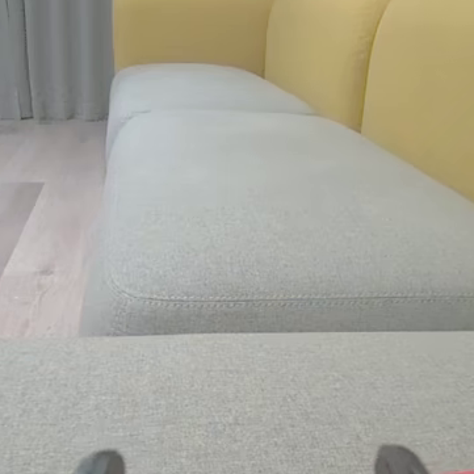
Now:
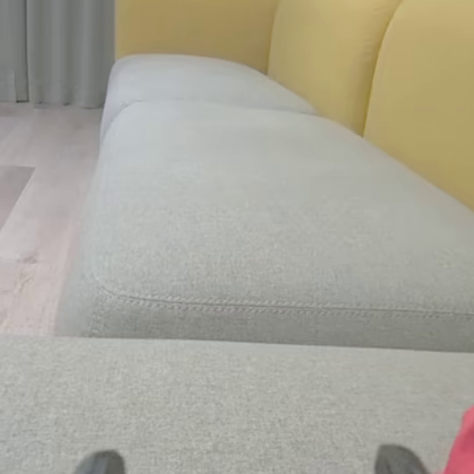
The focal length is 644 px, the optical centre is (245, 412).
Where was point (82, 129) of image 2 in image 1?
[86, 142]
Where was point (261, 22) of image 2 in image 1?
[256, 27]
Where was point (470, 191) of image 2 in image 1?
[465, 179]
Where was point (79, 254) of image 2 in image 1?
[98, 262]
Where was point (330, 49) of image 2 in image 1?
[324, 49]
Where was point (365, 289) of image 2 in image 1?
[366, 279]
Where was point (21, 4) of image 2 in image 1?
[20, 23]
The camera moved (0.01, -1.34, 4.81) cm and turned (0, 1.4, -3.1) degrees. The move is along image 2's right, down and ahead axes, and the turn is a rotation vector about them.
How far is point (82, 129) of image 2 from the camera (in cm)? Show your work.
Same point in image 1: (86, 142)
Lens distortion: small
Without the rotation = (86, 142) rotated by (0, -1.4, 3.1) degrees = (84, 132)
Parallax in y = 132 - 129 = 3 px, too small to triangulate
Depth: about 287.0 cm
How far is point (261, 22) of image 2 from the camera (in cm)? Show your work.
Same point in image 1: (256, 27)
Lens distortion: small
Without the rotation = (256, 27) rotated by (0, -1.4, 3.1) degrees = (261, 28)
Parallax in y = 28 - 22 = 6 px, too small to triangulate
Depth: about 247.3 cm
